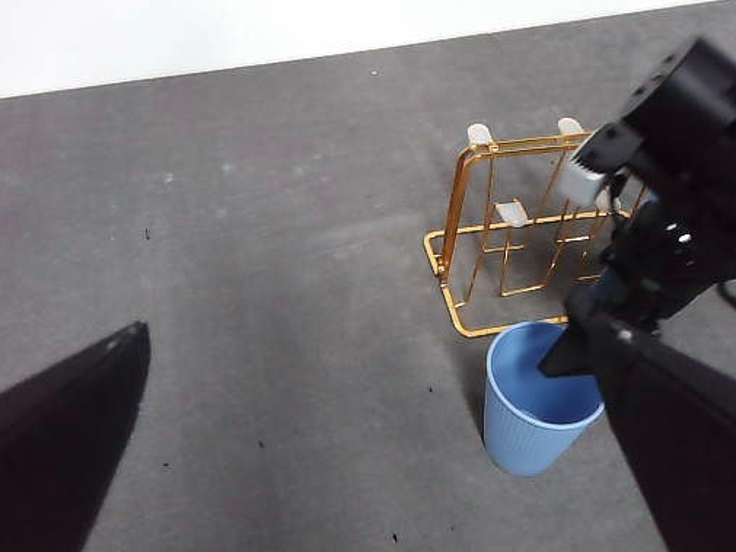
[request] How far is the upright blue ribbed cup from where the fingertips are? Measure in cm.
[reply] 43.6 cm
